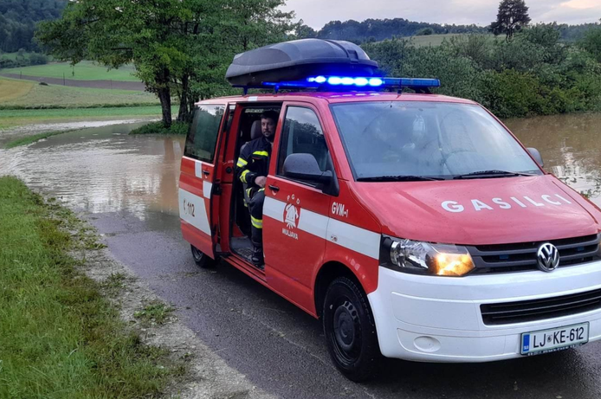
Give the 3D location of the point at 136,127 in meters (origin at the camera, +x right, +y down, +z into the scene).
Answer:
(-9.32, -4.08, 34.47)

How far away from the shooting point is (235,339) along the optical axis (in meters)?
4.94

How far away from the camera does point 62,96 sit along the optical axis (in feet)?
255

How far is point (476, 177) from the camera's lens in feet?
14.1

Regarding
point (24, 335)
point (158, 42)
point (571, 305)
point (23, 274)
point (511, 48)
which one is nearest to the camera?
point (571, 305)

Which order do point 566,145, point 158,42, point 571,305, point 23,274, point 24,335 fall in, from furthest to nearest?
point 158,42, point 566,145, point 23,274, point 24,335, point 571,305

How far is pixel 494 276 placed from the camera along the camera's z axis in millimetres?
3455

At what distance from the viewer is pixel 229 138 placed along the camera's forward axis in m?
6.27

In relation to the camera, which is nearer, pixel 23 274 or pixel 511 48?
pixel 23 274

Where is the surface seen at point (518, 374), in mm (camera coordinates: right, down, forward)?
(1504, 1209, 4193)

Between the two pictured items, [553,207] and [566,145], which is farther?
[566,145]

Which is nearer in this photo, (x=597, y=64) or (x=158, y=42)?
(x=158, y=42)

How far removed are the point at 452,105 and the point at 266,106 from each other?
1692 millimetres

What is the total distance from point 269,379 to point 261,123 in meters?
2.60

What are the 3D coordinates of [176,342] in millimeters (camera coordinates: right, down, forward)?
(-1005, 1155, 4881)

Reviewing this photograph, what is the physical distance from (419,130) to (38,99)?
7728cm

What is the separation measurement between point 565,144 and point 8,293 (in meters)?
18.5

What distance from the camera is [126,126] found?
36147mm

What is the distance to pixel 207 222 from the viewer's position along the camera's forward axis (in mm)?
6385

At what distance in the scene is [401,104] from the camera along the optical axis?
4.84 m

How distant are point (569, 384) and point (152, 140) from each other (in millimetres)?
24632

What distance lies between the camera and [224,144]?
6256mm

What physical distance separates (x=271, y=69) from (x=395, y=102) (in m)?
1.51
